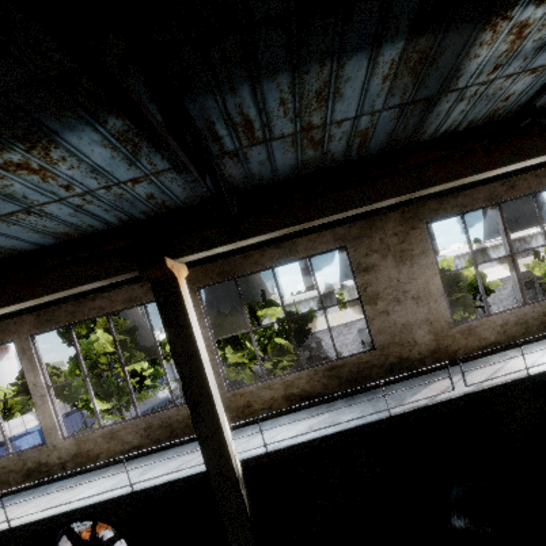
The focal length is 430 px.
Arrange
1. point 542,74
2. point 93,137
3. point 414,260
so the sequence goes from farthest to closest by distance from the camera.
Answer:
point 414,260 > point 542,74 > point 93,137

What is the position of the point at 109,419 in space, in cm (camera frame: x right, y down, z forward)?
(-2052, 1877, 5579)

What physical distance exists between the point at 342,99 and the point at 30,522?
930 centimetres

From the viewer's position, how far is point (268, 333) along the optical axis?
1001 inches

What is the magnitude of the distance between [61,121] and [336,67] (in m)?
3.77

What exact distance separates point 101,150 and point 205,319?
15.2 ft

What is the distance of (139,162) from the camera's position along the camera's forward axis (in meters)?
7.93

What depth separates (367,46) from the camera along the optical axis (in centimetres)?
623

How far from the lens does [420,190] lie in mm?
7393

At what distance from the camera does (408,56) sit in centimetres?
672

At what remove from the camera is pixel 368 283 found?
10.3 m

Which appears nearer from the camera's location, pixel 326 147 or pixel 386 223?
pixel 326 147

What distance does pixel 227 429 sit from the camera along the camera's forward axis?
7.56 meters

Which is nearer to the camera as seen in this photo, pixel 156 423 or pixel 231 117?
pixel 231 117

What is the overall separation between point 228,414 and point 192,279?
3372 mm

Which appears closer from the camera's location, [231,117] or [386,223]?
[231,117]

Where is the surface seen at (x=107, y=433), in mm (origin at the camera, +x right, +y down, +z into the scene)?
(-3907, 3897, 10485)

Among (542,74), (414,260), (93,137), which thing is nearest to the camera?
(93,137)

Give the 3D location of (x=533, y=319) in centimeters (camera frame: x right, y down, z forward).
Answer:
(638, 115, 997)

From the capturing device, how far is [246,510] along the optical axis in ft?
23.5

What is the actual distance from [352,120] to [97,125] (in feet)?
14.4

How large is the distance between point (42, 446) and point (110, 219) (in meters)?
5.68

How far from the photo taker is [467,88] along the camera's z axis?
834 centimetres
